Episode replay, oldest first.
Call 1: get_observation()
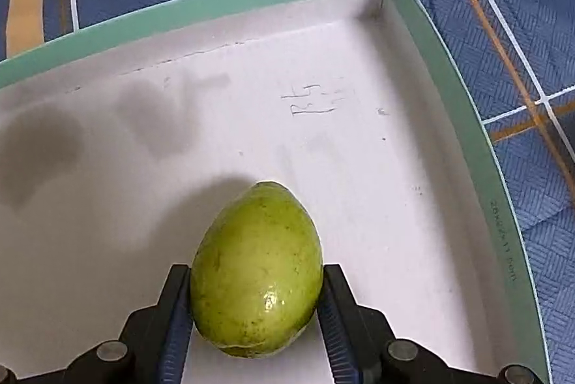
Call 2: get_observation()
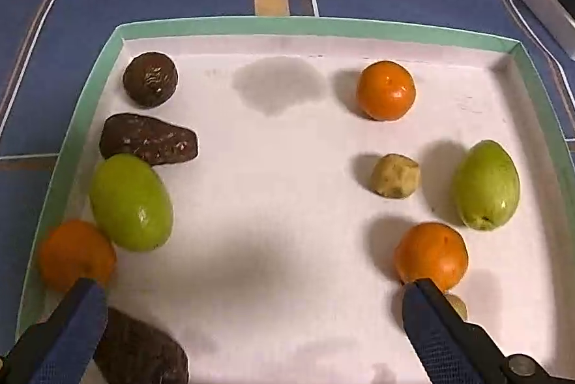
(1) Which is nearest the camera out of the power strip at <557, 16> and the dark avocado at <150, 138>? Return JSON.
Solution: {"answer": "dark avocado"}
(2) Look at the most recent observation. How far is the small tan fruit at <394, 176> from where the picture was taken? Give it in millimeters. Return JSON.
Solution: {"answer_mm": 193}
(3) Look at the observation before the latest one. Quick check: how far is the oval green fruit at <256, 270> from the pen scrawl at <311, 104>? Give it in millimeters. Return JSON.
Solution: {"answer_mm": 81}
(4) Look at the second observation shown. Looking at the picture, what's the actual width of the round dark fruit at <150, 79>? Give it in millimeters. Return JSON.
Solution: {"answer_mm": 35}
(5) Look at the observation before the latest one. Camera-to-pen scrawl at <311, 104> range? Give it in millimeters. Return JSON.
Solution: {"answer_mm": 155}
